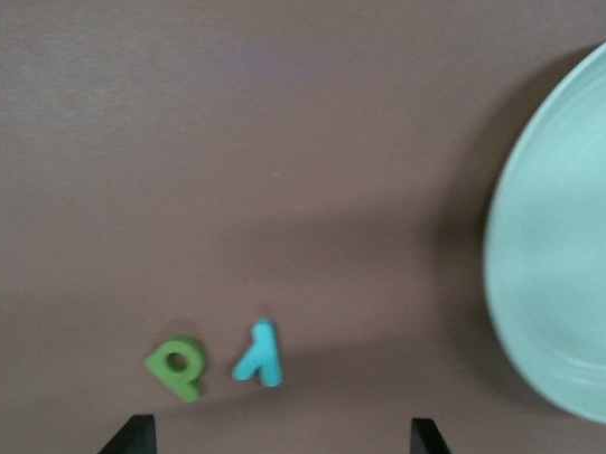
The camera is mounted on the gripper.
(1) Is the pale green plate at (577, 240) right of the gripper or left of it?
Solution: right
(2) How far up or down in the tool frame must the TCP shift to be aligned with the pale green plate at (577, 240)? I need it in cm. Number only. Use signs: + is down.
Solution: -6.8
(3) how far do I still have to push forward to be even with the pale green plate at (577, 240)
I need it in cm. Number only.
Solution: 5.8
